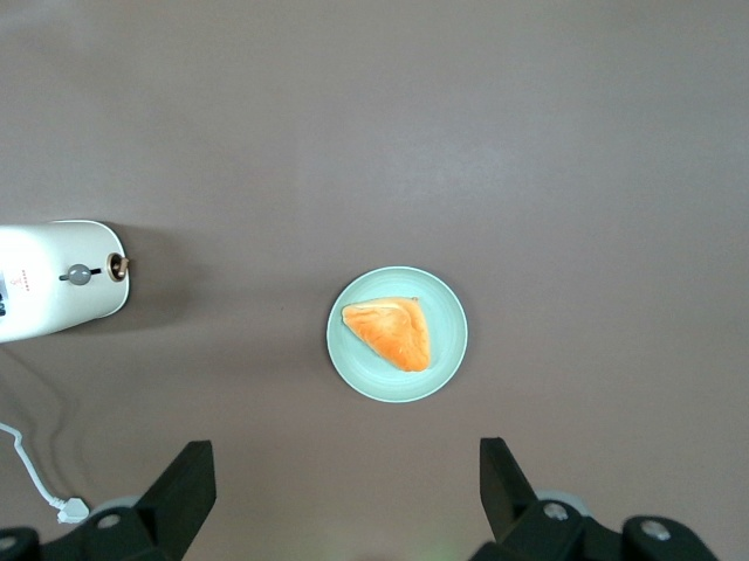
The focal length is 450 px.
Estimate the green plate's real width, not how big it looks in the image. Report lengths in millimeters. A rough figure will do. That'd be about 202 mm.
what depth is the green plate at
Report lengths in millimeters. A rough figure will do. Maybe 658 mm.
